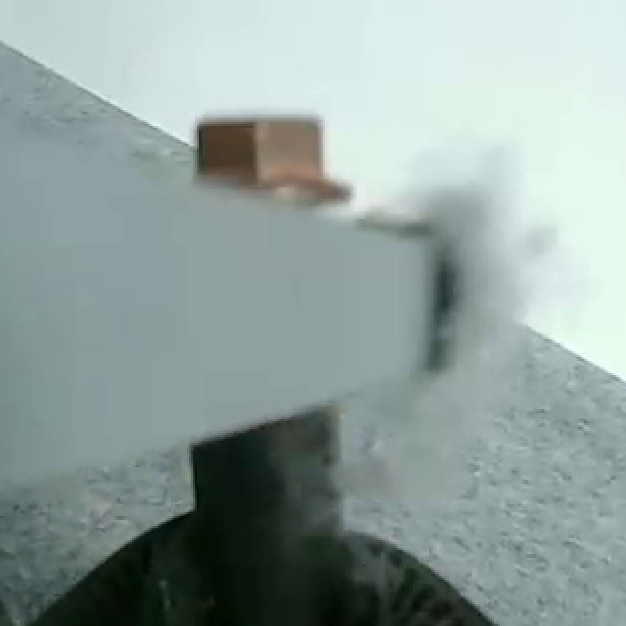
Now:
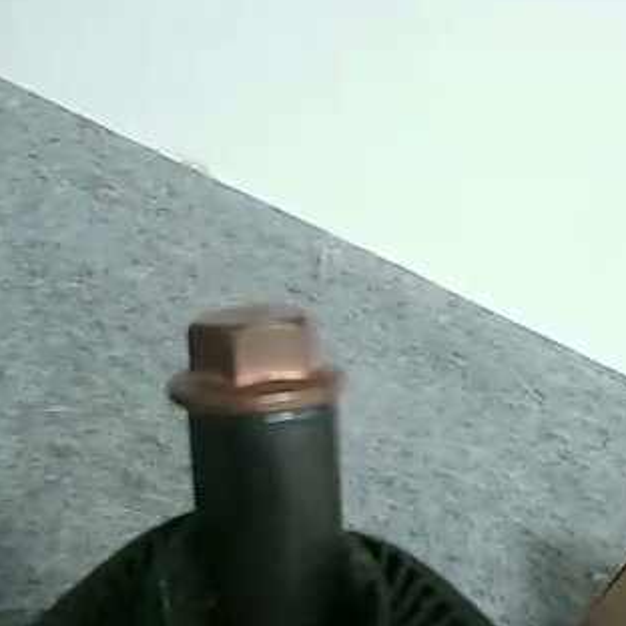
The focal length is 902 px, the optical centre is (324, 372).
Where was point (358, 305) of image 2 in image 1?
[485, 365]
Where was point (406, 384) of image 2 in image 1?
[533, 447]
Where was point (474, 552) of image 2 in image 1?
out of view
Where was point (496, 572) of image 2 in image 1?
out of view
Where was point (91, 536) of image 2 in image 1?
hidden
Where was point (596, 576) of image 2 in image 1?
out of view
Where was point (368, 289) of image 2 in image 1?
[495, 349]
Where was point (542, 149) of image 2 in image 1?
out of view
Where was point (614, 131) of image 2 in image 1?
out of view
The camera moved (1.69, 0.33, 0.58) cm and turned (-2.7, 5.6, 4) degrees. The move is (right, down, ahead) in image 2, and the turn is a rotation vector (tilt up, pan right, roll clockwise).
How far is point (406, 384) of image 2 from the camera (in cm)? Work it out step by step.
In image 1: (533, 447)
Lens distortion: small
With the camera's turn undone = (533, 447) rotated by (2.7, -5.6, -4) degrees = (445, 392)
Disparity in x = 445 - 406 = 39 px
Pixels from centre = 445 - 324 = 121 px
Depth = (focal length * move right - pixels from centre * move ahead) / disparity = (902 * 1.69 - 121 * 0.58) / 39 = (1524.38 - 70.18) / 39 = 1454.2 / 39 = 37.3 cm
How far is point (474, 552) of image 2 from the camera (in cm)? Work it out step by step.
In image 1: out of view, so can't triangulate
Depth by eye ≈ 30.1 cm
